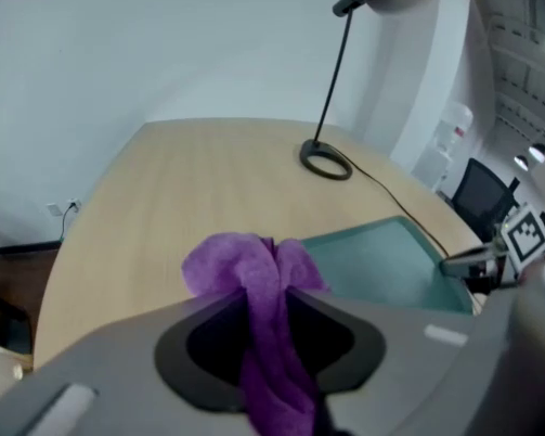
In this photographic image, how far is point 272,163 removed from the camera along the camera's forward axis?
0.369 meters

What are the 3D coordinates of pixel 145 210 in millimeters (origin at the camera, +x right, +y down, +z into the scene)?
(-190, -9, 203)

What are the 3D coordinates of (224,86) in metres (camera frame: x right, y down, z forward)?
(-0.173, -0.510, 0.501)

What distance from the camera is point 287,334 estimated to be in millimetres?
103

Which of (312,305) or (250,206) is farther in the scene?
(250,206)

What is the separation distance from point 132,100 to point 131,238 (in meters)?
0.603

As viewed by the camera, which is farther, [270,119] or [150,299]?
[270,119]

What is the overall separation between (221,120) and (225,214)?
49.8cm

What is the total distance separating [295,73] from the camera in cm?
55.8

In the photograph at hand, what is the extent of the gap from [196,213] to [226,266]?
5.69 inches

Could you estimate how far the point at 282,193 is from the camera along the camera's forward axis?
0.296 m

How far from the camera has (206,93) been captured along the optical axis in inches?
19.39

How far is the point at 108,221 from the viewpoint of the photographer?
172 mm

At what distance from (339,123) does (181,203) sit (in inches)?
37.58

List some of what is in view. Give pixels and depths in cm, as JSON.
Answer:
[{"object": "tray", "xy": [390, 259], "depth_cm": 23.4}, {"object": "cloth", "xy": [256, 268], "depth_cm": 10.8}]

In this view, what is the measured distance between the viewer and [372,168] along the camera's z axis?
47.6 cm

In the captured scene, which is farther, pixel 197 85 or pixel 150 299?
pixel 197 85

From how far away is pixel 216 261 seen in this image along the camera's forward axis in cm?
10.9
